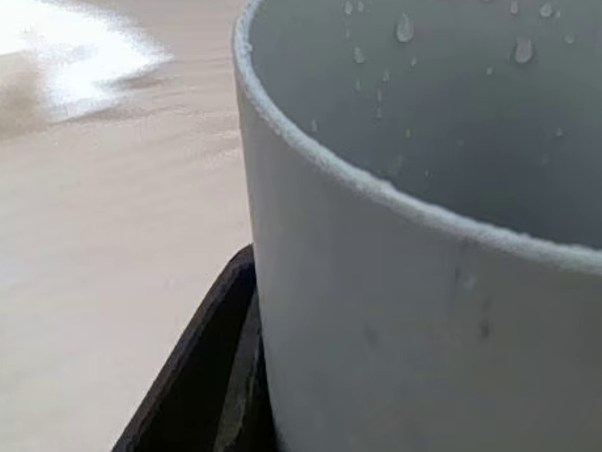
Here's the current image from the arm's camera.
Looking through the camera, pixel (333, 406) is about 80 mm away.
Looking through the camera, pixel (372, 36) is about 110 mm away.
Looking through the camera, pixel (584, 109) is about 121 mm away.
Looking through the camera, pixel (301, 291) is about 77 mm away.
